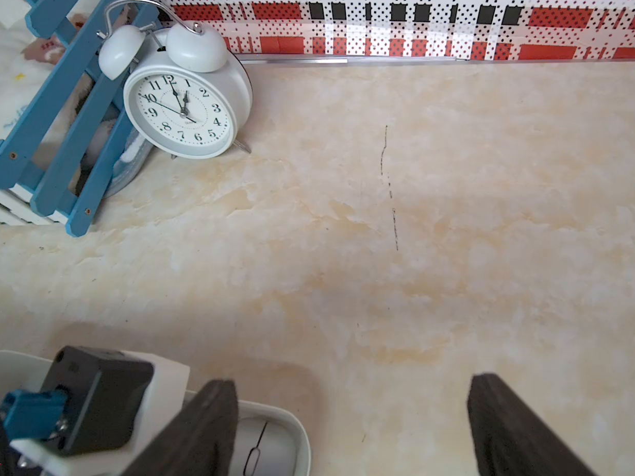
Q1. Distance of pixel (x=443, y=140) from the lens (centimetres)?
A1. 37.0

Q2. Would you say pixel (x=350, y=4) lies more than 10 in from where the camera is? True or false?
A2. true

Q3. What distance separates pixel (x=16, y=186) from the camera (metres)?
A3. 0.319

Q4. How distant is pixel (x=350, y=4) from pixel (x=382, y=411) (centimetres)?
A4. 43.4

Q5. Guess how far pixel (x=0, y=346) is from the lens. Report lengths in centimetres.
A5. 34.1

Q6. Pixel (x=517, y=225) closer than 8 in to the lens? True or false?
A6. false

